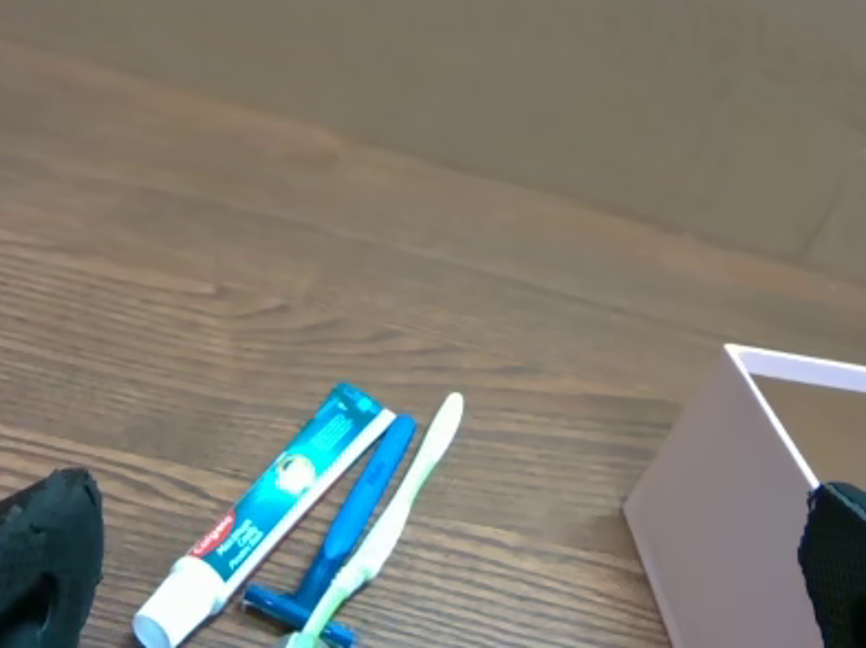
From the fingertips, the distance to the toothpaste at [351, 419] comes to 9.1 in.
